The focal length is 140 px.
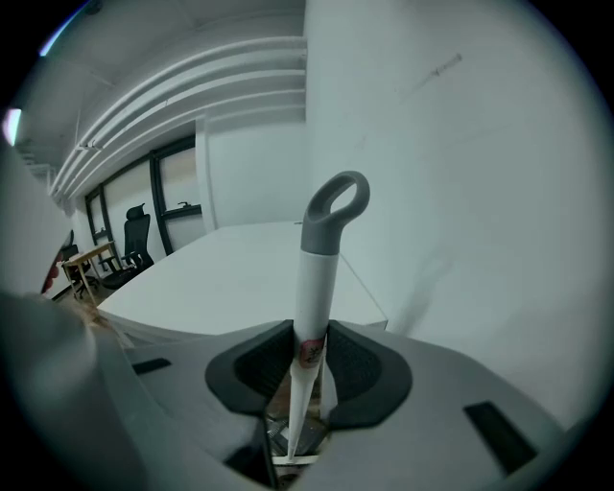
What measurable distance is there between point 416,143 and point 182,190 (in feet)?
7.269

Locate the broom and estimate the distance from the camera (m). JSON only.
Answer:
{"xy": [317, 279], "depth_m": 0.076}

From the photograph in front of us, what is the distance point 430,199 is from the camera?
0.096 metres

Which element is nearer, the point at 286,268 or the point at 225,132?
the point at 286,268

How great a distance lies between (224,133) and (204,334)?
1611 mm

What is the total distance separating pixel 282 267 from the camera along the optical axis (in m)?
0.322

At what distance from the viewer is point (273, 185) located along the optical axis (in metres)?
1.249

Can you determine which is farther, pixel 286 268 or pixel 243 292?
pixel 286 268

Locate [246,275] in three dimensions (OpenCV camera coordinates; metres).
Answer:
(-0.135, 0.058, 0.289)

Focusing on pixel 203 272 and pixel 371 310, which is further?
pixel 203 272

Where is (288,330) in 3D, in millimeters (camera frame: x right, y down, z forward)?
(-15, 57, 92)

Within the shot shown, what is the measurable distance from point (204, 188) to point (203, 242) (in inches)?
38.55

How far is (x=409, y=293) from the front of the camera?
12.9 centimetres

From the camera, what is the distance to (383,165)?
153 millimetres

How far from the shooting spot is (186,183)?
1.372 meters

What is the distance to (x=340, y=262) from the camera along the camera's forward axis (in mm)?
333

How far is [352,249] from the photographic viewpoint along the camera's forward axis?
0.288 meters

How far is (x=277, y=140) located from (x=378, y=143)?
1.315 meters
